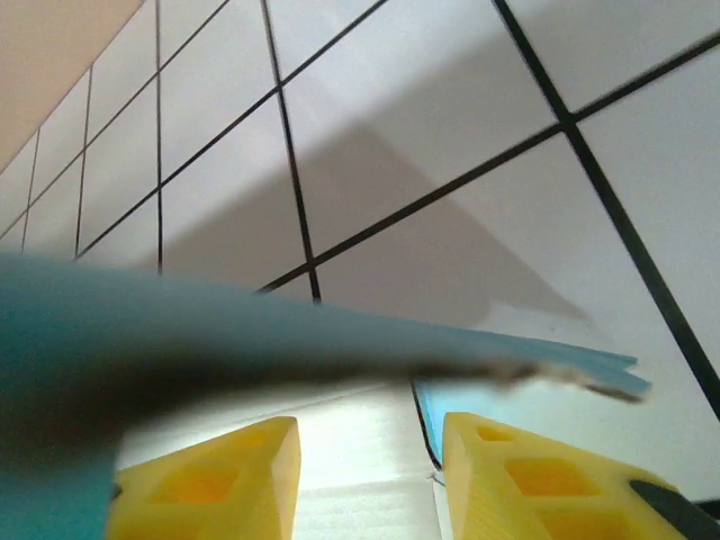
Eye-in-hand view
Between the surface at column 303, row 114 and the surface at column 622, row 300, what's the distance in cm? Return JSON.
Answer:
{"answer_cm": 15.1}
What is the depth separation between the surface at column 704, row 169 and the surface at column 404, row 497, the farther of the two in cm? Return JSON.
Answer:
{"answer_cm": 2.3}
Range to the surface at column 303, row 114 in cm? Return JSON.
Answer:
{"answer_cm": 20.0}
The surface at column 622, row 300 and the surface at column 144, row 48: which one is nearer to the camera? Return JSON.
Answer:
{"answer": "surface at column 622, row 300"}
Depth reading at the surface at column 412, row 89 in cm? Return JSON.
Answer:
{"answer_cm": 16.6}
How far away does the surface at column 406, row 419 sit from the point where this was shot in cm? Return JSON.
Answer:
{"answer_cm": 13.5}
